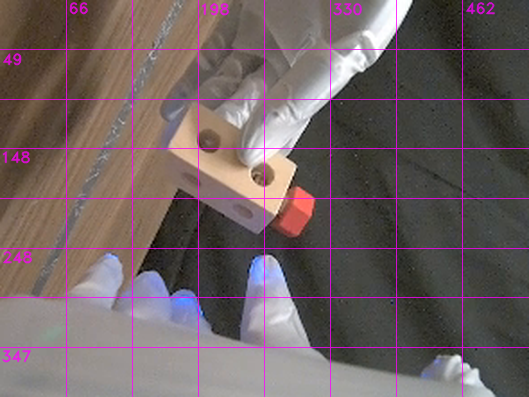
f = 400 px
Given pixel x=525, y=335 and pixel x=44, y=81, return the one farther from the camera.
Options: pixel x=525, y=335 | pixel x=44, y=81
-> pixel x=525, y=335
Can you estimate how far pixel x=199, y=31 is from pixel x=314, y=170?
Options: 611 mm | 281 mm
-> 281 mm
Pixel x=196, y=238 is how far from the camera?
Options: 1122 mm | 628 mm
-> 628 mm
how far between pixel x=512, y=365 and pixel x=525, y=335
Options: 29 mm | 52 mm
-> 52 mm
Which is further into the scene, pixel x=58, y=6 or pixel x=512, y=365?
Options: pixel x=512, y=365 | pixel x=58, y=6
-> pixel x=512, y=365
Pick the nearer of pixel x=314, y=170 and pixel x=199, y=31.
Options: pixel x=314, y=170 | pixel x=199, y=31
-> pixel x=199, y=31
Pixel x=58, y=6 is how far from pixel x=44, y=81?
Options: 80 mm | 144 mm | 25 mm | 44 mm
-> 44 mm
